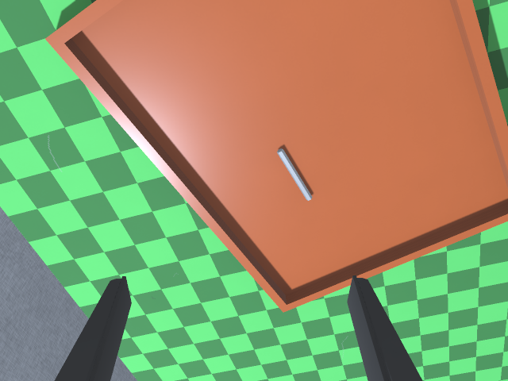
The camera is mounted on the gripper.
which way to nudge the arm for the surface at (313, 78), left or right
Right.

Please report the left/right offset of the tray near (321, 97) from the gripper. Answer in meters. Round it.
Right 0.04 m.

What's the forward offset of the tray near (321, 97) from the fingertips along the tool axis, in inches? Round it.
4 in.

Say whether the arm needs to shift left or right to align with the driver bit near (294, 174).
Right.

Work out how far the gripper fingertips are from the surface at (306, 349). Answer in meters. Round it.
0.21 m.

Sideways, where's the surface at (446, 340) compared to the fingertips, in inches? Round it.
Right 6 in.

